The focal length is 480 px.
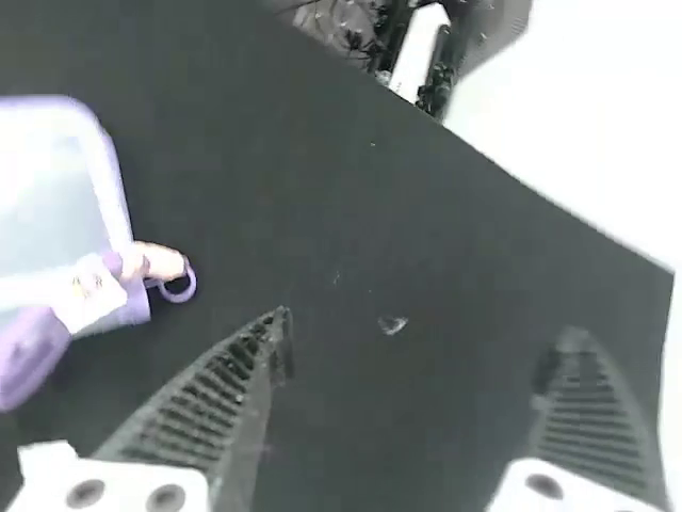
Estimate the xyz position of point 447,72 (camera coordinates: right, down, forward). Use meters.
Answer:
(0.208, -0.332, 0.903)

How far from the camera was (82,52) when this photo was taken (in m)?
0.313

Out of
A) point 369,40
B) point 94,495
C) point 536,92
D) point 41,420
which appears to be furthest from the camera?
point 369,40

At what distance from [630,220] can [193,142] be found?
1.548 feet

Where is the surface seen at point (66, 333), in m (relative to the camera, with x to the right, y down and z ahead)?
(-0.132, 0.041, 0.239)

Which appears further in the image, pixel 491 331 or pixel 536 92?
pixel 536 92

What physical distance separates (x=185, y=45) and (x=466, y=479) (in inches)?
14.18

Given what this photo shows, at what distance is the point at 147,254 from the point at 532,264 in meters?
0.297

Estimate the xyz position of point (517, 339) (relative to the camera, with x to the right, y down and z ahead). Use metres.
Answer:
(0.142, 0.069, 0.377)

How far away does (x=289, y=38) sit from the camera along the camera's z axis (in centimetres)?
37.1

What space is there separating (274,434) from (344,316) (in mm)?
88

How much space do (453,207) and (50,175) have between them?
0.924 ft

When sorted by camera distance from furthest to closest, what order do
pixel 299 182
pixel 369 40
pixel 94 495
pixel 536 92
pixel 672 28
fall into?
pixel 369 40 > pixel 536 92 > pixel 672 28 > pixel 299 182 > pixel 94 495

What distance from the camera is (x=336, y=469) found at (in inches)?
12.21

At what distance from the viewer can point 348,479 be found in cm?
31.2

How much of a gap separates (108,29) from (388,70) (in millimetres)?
699

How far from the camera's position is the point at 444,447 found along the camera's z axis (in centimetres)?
33.8

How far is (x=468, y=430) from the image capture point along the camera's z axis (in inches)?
13.65

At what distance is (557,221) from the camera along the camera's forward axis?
1.382 ft

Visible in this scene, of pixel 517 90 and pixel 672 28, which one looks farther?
pixel 517 90

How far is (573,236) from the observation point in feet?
1.390

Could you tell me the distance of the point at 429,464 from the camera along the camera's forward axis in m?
0.332

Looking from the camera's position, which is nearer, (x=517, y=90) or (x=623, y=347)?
(x=623, y=347)
